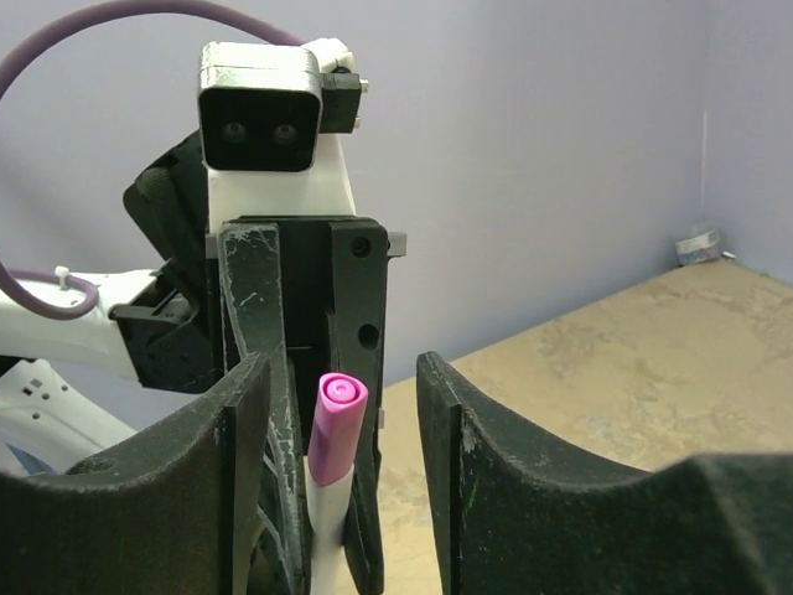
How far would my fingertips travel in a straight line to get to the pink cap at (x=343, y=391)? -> 2.4 centimeters
